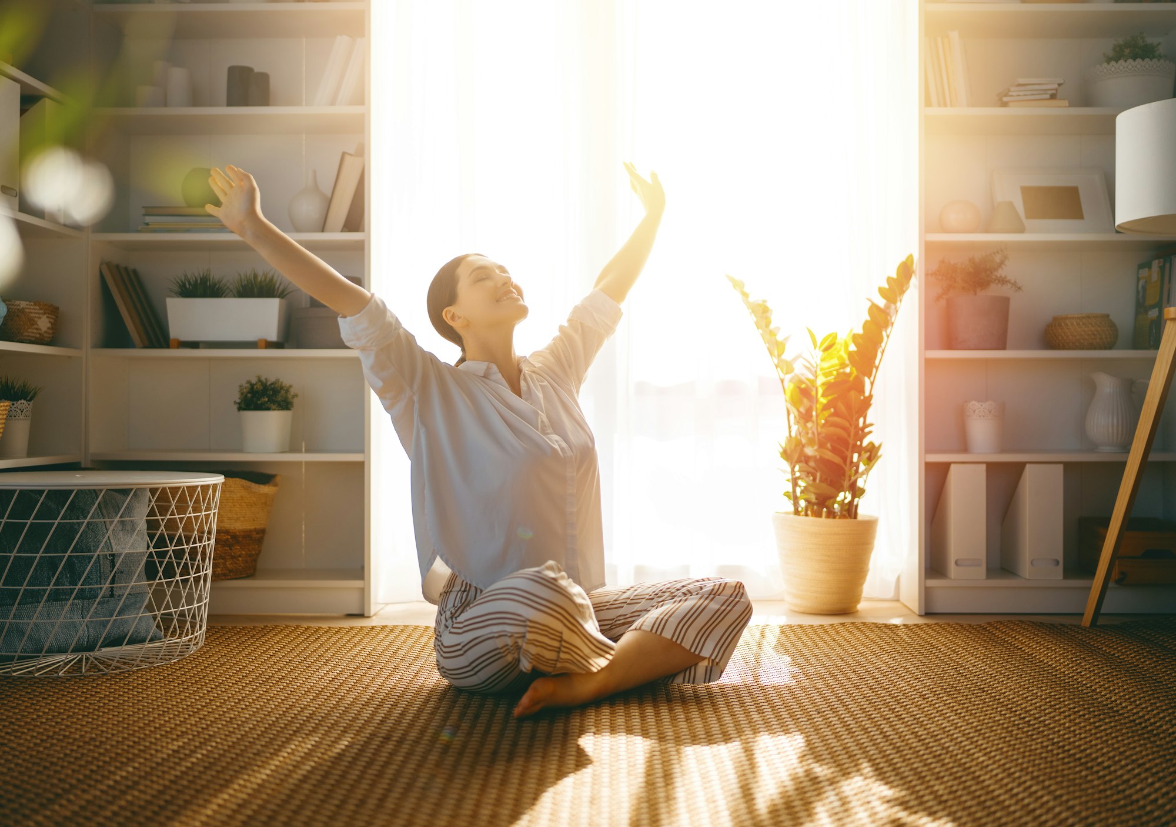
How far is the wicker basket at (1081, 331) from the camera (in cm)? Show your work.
Edge pixels: (1044, 332), (1118, 332)
Physical span ≈ 23.2 cm
Apparent span = 1118 - 1044 = 74 px
Focal length ≈ 870 px
Depth = focal length * physical span / apparent span = 870 * 23.2 / 74 = 272.8 cm
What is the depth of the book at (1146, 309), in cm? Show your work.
Edge pixels: (1151, 260), (1146, 348)
Physical span ≈ 28.8 cm
Apparent span = sqrt((1151 - 1146)^2 + (348 - 260)^2) = 88 px
Depth = focal length * physical span / apparent span = 870 * 28.8 / 88 = 284.7 cm
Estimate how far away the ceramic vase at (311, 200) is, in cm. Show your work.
Edge pixels: (314, 169), (300, 232)
Physical span ≈ 20.0 cm
Apparent span = sqrt((314 - 300)^2 + (232 - 169)^2) = 65 px
Depth = focal length * physical span / apparent span = 870 * 20.0 / 65 = 267.7 cm
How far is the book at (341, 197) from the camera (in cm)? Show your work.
Edge pixels: (354, 153), (334, 232)
Physical span ≈ 25.3 cm
Apparent span = sqrt((354 - 334)^2 + (232 - 153)^2) = 81 px
Depth = focal length * physical span / apparent span = 870 * 25.3 / 81 = 271.7 cm
